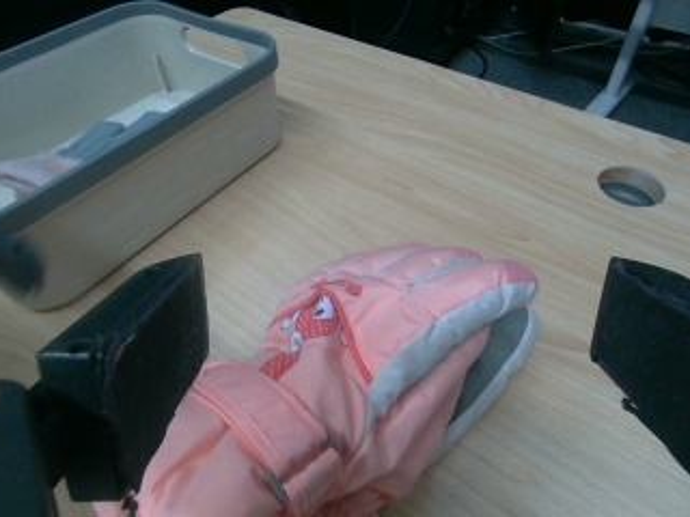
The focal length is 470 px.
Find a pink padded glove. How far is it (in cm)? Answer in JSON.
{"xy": [313, 425], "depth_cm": 15.6}
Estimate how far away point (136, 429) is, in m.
0.07
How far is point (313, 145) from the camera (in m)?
0.42
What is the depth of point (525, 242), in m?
0.34
